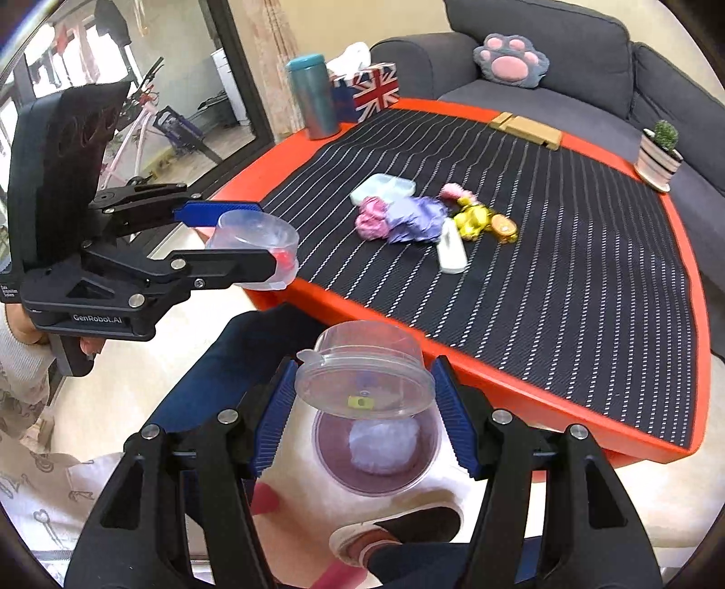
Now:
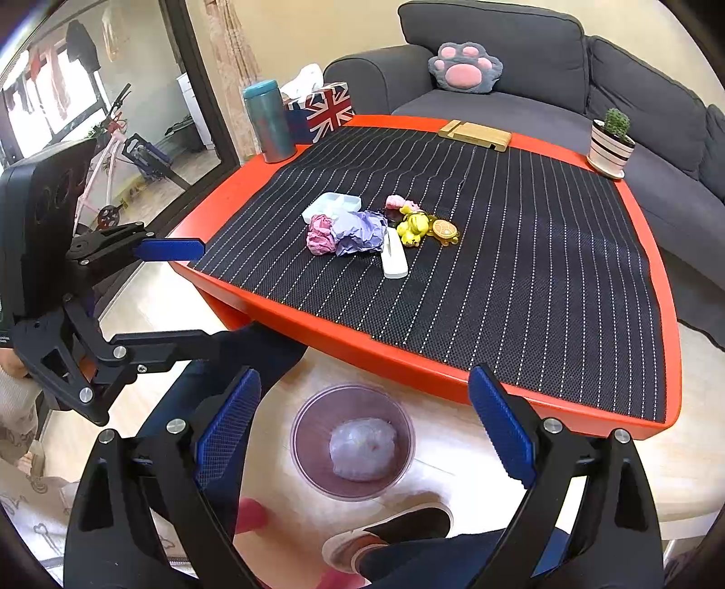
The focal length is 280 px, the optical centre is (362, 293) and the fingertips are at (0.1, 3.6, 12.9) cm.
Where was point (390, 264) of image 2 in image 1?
[448, 257]
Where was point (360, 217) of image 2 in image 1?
[417, 204]
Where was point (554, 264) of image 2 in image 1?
[607, 274]
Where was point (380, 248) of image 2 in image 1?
[437, 239]
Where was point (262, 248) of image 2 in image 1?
[305, 227]
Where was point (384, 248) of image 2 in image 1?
[442, 239]
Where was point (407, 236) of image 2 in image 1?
[465, 229]
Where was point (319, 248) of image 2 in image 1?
[371, 232]
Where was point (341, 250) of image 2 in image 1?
[394, 237]
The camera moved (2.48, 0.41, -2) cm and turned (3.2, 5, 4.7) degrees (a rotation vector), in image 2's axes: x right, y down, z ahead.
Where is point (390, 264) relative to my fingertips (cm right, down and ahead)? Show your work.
Same point in image 1: (448, 257)
Lens distortion: too large to triangulate
Depth by eye: about 25.8 cm
Right of the camera = (x - centre x) * depth / focal length = (390 - 362) * 25.8 / 280 = 2.6 cm
Down from the camera = (y - centre y) * depth / focal length = (264 - 293) * 25.8 / 280 = -2.7 cm
From the fingertips = (right, down, depth) - fingertips = (2.6, -2.7, 25.8) - (0.1, 3.6, 12.9) = (2.5, -6.3, 12.9) cm
Would closing now pinch that exact spot? no
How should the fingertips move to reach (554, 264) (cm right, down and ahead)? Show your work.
Same point in image 1: (607, 274)
Lens distortion: too large to triangulate
Depth by eye: about 24.0 cm
Right of the camera: about 20.0 cm
Down from the camera: about -3.1 cm
From the fingertips = (right, down, depth) - fingertips = (20.0, -3.1, 24.0) - (0.1, 3.6, 12.9) = (19.9, -6.7, 11.1) cm
Would closing now pinch that exact spot? no
